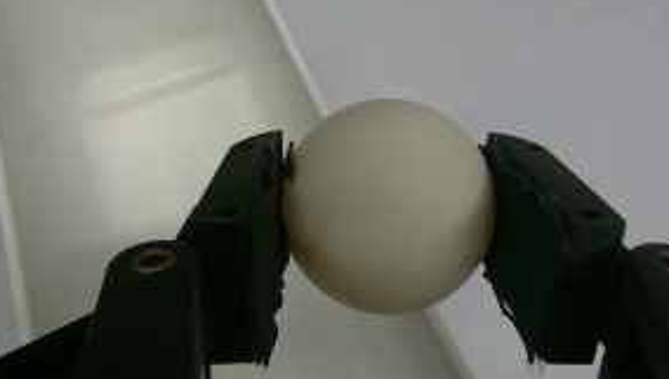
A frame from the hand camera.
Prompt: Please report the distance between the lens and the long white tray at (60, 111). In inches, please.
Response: About 9.6 in.

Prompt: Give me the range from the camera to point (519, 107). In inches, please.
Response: About 10.5 in.

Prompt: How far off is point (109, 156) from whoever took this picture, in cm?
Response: About 24.8 cm.

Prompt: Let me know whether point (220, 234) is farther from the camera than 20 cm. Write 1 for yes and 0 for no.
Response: 0

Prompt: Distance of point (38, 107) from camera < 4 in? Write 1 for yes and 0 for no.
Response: 0

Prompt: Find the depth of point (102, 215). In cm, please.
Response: About 23.5 cm.

